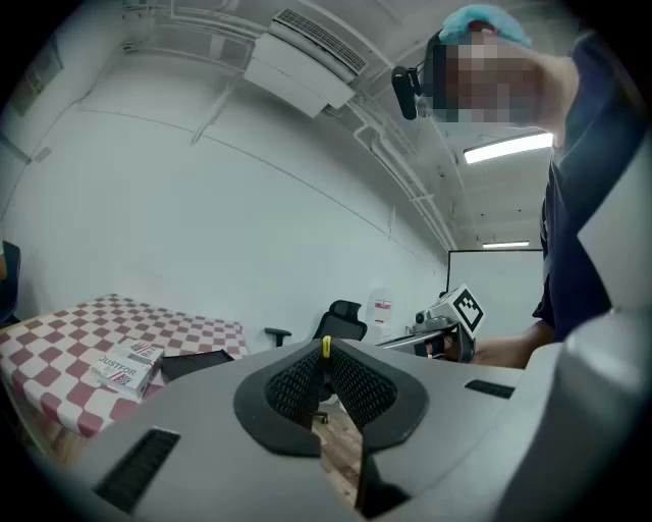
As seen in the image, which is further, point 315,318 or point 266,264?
point 315,318

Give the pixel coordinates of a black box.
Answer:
(194, 362)

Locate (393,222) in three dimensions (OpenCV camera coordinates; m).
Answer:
(1.059, -0.611, 2.250)

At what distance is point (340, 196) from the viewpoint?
165.9cm

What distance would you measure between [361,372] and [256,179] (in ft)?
4.775

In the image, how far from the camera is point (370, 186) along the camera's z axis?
1967 mm

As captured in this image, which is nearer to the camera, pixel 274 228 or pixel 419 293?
pixel 274 228

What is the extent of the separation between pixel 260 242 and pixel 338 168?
1.261m

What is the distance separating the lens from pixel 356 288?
1.753 meters

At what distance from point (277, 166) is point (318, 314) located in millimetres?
1464

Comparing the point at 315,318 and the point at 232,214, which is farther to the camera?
the point at 315,318

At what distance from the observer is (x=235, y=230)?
1073 millimetres

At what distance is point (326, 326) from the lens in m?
1.352

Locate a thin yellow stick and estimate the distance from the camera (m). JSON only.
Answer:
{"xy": [327, 347], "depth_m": 0.104}

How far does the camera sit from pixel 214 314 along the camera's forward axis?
964mm

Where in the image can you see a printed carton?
(128, 366)

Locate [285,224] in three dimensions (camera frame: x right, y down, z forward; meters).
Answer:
(-0.352, -0.324, 1.302)

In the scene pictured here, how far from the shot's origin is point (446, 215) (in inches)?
104.67

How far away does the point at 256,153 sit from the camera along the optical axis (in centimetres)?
113.9

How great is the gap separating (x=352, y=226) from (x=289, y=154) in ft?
3.386
